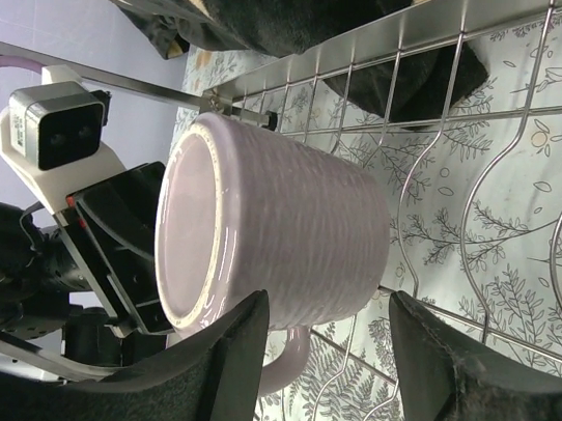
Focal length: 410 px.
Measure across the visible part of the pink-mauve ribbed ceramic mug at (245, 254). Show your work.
Actual span: about 11.4 cm
Edges: (157, 220), (366, 302)
Span in the image = sqrt((366 - 157)^2 + (302 - 220)^2) = 225 px
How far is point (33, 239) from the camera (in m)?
0.28
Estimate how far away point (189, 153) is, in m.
0.18
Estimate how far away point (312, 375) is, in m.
0.32
